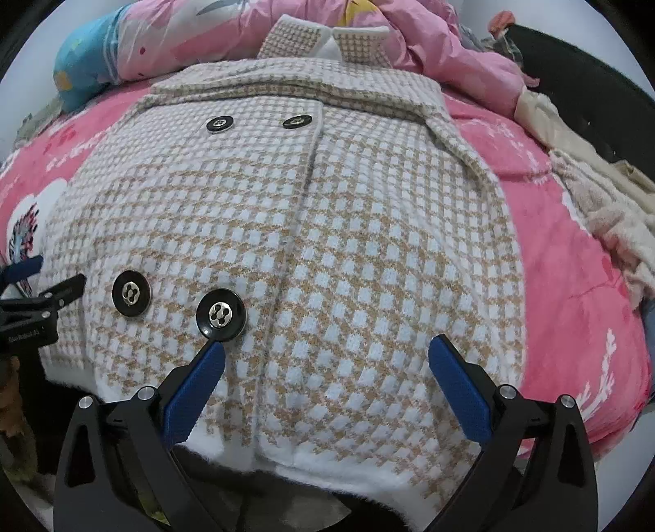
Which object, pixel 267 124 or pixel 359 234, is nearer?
pixel 359 234

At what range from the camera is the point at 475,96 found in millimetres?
381

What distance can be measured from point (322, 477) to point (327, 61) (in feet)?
1.508

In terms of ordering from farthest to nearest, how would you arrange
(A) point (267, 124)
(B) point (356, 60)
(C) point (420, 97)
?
(B) point (356, 60) → (C) point (420, 97) → (A) point (267, 124)

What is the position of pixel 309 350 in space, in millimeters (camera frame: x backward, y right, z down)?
(-127, -8, 41)

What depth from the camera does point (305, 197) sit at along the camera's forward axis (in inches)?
6.42

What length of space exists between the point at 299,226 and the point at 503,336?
152 mm

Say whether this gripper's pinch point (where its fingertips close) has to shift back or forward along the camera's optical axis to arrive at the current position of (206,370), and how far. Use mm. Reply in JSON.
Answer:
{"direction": "back", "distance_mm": 39}

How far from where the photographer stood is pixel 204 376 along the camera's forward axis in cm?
8.8

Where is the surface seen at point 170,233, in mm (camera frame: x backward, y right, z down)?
(-146, -104, -25)

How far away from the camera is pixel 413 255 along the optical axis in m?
0.145

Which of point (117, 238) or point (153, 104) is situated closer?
point (117, 238)

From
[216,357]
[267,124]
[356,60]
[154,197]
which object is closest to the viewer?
[216,357]

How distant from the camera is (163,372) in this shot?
0.117 meters

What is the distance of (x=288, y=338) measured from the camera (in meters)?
0.130

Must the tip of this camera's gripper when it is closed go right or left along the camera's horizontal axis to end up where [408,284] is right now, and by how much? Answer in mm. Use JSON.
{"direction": "right", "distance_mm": 46}

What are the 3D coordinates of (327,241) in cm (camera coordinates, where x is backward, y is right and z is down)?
(-15.4, 0.1, -1.8)

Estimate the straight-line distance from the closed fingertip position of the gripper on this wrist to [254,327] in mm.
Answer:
40

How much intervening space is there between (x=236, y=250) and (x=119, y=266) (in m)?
0.091

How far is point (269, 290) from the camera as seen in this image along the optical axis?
13.8 cm

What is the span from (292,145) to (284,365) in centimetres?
15.8

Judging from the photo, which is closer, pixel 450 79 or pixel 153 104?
pixel 153 104

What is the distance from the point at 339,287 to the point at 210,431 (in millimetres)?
114

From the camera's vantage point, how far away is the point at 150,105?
0.224m

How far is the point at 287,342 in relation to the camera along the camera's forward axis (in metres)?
0.128

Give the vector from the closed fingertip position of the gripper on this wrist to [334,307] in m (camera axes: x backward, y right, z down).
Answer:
(-0.009, 0.004, -0.016)

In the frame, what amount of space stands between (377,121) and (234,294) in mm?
215
